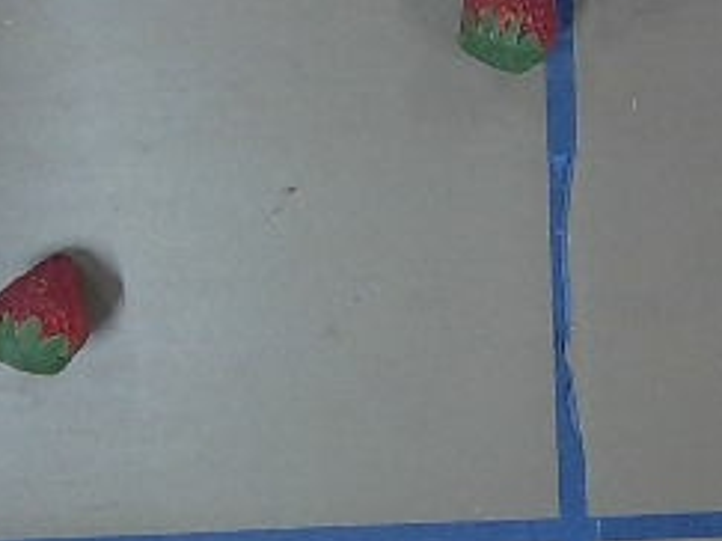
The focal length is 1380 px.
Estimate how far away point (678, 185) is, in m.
0.467
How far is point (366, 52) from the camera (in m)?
0.457
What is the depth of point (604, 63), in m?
0.458
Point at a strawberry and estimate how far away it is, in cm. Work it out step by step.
Location: (40, 319)
Edges: (38, 266), (38, 373)
Size in pixels = 373 - 266 = 107 px
Real size ~ 3.5 cm
Depth = focal length * real size / size in pixels = 1380 * 3.5 / 107 = 45.1 cm
